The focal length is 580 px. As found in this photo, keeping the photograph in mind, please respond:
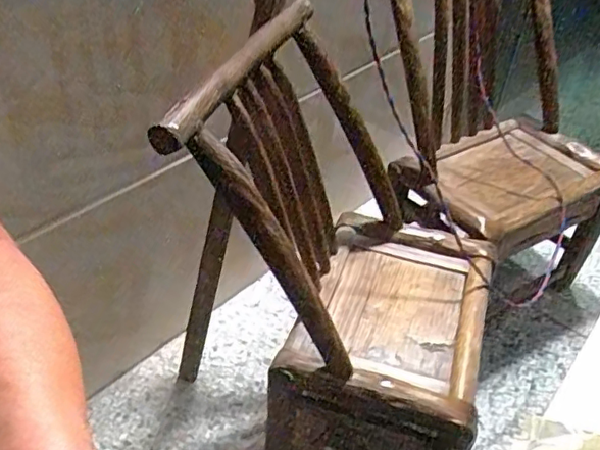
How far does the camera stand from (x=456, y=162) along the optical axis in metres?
1.115

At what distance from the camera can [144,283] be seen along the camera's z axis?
102.8 centimetres

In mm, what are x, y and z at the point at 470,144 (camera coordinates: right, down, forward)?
(322, -151, 1114)

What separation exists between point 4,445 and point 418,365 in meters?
0.602

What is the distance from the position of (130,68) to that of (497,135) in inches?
26.28

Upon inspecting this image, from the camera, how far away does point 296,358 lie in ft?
2.454

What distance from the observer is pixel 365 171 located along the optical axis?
93.1cm

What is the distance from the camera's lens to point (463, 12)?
994 millimetres

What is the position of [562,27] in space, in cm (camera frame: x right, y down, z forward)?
(48.5, -36.5, 110.8)

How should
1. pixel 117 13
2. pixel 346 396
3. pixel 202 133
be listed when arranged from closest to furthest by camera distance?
pixel 202 133
pixel 346 396
pixel 117 13

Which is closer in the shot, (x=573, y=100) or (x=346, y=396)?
(x=346, y=396)

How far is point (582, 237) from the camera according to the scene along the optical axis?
3.703 feet

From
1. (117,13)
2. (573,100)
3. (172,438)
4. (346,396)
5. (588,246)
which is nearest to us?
(346,396)

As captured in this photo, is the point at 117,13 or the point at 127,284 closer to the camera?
the point at 117,13

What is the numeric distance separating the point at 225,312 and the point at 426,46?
63.8cm

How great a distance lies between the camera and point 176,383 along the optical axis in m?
1.060

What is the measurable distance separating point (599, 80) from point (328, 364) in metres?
1.267

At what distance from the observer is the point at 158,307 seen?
3.427 ft

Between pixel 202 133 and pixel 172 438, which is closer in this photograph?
pixel 202 133

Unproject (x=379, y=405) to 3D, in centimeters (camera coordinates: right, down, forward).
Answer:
(9.8, 22.5, 71.6)

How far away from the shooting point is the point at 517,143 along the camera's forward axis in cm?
113.1

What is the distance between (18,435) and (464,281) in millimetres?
736

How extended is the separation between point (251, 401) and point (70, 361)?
781 mm
